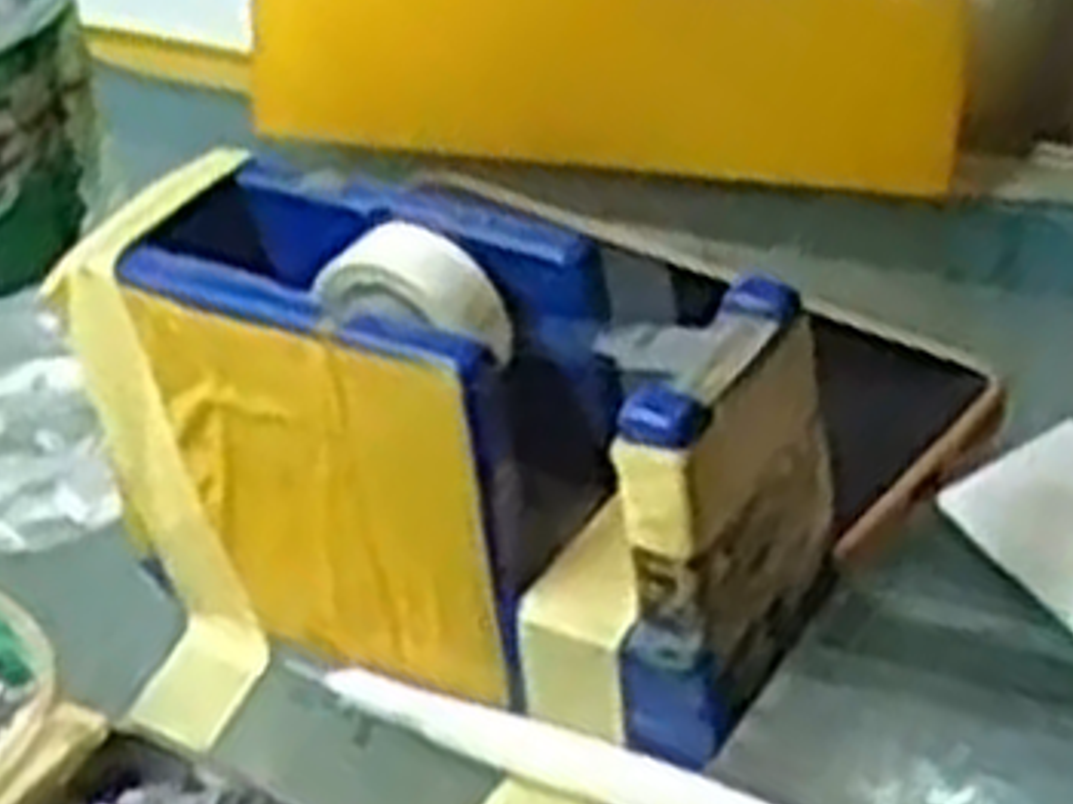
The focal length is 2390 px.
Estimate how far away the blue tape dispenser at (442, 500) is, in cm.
43.1
